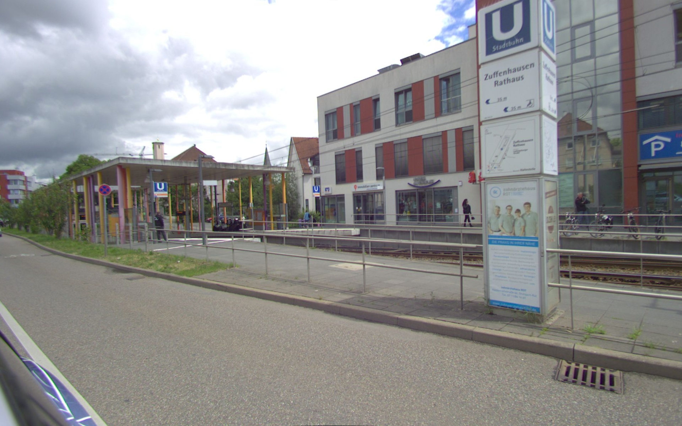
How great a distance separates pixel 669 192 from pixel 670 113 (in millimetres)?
3832

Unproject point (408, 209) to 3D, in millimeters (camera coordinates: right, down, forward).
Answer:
(9781, -268, 47540)

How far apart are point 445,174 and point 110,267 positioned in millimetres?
20888

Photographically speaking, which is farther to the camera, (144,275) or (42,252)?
(42,252)

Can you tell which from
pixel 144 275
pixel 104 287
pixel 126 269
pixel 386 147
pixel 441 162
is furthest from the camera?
pixel 386 147

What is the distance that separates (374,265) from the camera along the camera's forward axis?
934 cm

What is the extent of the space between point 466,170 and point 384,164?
23.1 feet

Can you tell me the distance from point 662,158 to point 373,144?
59.8 ft

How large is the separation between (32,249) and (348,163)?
2299 centimetres

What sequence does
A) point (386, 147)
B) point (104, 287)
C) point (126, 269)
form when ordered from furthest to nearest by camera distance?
1. point (386, 147)
2. point (126, 269)
3. point (104, 287)

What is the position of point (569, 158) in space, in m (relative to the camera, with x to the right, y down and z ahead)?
(12.83, -2.83, 19.47)

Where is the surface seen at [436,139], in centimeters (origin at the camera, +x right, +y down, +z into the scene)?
(731, -510, 2575)

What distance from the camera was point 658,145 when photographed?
1741 cm

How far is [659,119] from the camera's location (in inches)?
687

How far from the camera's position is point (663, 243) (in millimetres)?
12461

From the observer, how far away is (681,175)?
1764 cm

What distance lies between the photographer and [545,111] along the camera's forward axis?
4297 millimetres

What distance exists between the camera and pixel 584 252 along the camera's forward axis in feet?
13.0

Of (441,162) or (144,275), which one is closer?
(144,275)

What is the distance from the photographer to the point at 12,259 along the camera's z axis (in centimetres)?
1642

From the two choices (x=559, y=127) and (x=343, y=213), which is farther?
(x=343, y=213)

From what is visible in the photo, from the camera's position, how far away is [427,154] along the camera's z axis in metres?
26.3

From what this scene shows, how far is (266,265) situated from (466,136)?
1910 centimetres
